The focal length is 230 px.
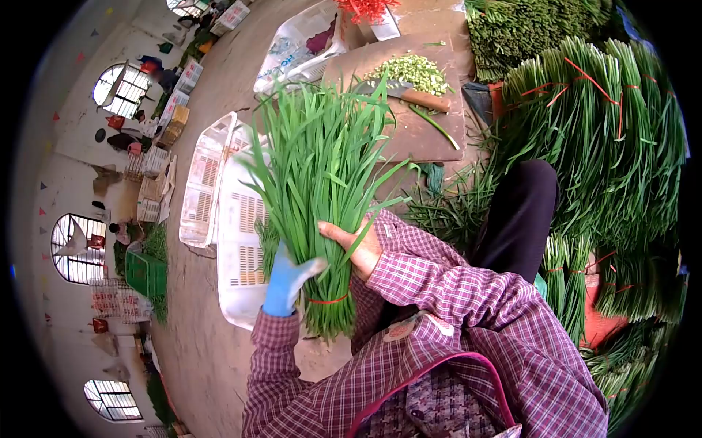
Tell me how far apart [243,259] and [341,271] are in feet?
2.260

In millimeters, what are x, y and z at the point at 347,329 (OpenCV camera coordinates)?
(-11, 232, 409)

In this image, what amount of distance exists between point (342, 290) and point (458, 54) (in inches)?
35.38

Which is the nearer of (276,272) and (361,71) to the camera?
(276,272)

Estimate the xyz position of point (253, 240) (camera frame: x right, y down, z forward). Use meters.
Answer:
(-0.443, 0.119, 0.919)

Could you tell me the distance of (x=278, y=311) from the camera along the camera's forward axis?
31.5cm

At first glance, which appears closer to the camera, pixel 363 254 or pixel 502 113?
pixel 363 254

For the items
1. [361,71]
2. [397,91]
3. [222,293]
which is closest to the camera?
[397,91]

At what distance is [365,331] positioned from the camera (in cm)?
45.4

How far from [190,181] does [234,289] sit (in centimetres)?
75.0

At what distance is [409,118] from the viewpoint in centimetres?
45.2

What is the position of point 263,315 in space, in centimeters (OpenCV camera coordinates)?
(-14.0, 16.0, 30.7)

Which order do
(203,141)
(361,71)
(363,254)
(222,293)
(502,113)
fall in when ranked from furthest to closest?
1. (203,141)
2. (222,293)
3. (502,113)
4. (361,71)
5. (363,254)

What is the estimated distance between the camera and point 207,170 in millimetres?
1143

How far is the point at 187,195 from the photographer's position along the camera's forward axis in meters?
1.043

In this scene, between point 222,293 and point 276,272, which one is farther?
point 222,293

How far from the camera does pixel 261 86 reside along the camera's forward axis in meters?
0.841

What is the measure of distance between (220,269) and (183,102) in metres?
3.090

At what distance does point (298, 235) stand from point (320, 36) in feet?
3.906

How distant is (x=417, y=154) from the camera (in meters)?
0.428

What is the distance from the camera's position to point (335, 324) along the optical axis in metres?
0.389

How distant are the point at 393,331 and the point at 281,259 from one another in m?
0.201

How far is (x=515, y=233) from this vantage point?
317mm
